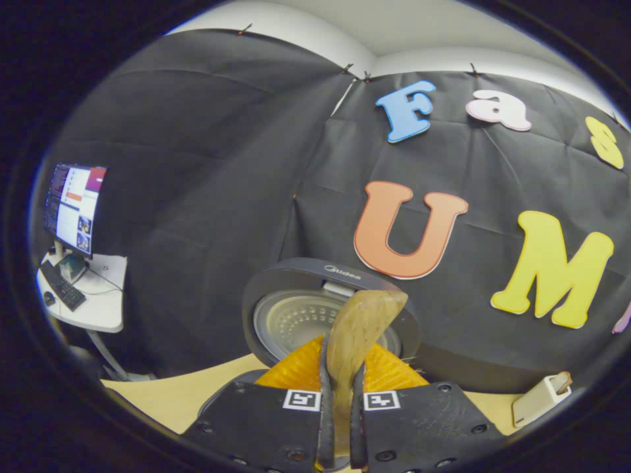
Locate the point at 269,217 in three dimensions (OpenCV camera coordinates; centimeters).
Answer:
(-18.8, -8.9, 86.1)

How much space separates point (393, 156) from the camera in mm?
697

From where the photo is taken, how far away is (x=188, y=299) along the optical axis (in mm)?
708

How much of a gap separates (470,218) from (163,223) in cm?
100.3

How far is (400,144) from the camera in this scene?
0.686 m

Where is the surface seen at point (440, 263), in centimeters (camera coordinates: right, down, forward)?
(34.6, 7.7, 52.2)

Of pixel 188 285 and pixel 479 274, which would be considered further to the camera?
pixel 188 285

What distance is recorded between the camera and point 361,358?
0.281 ft

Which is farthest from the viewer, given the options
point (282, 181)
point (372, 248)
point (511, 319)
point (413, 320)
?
point (282, 181)

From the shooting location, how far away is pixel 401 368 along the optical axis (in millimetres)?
81

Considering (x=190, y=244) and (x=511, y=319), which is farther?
(x=190, y=244)

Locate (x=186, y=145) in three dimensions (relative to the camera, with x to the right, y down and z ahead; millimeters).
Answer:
(-481, -388, 619)

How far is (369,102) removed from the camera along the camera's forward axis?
837mm

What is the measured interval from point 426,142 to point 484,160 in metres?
0.222

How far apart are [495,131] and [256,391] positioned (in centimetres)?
85.7

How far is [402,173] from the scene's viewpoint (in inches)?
25.96

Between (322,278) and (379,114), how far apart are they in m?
0.939

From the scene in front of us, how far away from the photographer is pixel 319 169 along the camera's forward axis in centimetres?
88.8

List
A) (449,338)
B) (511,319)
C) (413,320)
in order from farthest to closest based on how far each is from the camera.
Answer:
(449,338) > (511,319) > (413,320)

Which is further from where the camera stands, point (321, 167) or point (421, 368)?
point (321, 167)

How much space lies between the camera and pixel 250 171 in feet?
2.580

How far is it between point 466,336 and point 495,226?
35.6 cm

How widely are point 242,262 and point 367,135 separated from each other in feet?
2.559
